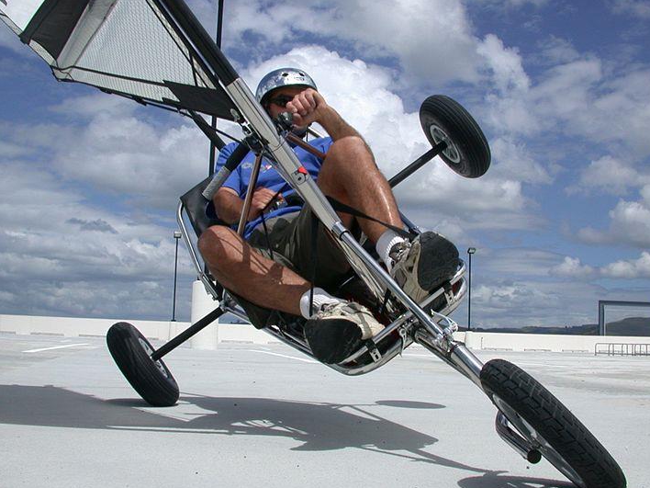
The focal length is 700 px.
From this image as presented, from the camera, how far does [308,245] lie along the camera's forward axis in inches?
130

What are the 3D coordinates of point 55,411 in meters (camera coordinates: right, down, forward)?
(-1.43, 0.89, 3.72)

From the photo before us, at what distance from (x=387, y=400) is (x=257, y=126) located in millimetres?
2562

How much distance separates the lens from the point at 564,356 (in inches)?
952

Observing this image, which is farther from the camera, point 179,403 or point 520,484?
point 179,403

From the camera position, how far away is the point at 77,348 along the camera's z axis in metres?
12.3

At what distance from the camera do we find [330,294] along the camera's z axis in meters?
3.38

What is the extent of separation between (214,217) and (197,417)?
111 cm

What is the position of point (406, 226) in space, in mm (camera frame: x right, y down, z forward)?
(368, -79, 3147)

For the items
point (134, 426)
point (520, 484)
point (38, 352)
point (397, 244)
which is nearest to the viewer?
point (520, 484)

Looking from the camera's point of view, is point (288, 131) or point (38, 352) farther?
point (38, 352)

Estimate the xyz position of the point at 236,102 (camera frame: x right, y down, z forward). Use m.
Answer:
(-0.37, -0.59, 2.90)

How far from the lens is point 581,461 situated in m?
2.09

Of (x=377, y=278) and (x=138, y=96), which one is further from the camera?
(x=138, y=96)

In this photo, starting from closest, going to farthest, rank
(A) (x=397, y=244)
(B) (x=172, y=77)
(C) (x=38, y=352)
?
(A) (x=397, y=244), (B) (x=172, y=77), (C) (x=38, y=352)

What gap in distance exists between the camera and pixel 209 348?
14.5m

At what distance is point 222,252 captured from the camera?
322cm

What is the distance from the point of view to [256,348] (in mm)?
17543

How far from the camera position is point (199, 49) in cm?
293

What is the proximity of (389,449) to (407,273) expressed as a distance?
791 mm

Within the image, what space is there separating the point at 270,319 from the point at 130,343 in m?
1.53

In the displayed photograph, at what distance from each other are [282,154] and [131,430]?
145cm

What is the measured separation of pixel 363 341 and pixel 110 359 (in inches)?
268
